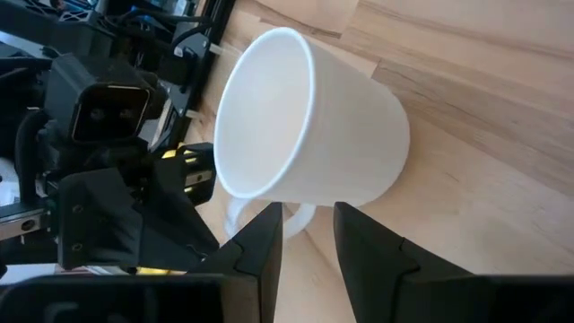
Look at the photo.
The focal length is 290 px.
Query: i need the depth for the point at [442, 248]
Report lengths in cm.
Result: 15.2 centimeters
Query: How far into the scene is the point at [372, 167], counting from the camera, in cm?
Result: 15.8 centimeters
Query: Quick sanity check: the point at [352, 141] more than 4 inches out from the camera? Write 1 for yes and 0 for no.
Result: 1
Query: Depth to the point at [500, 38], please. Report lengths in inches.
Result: 5.8 inches
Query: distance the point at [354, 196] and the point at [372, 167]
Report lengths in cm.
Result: 2.3 centimeters
